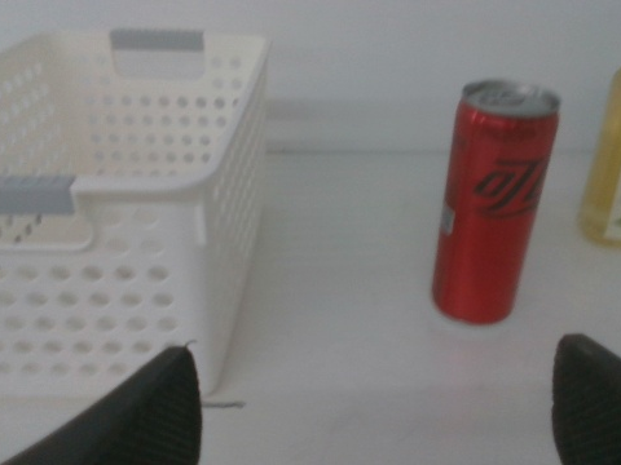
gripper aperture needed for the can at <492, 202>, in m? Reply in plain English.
The can at <492, 202> has a width of 0.054 m.
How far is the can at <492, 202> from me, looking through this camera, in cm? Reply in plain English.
The can at <492, 202> appears at a camera distance of 33.2 cm.
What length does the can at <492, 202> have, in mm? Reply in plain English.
At its longest, the can at <492, 202> measures roughly 152 mm.
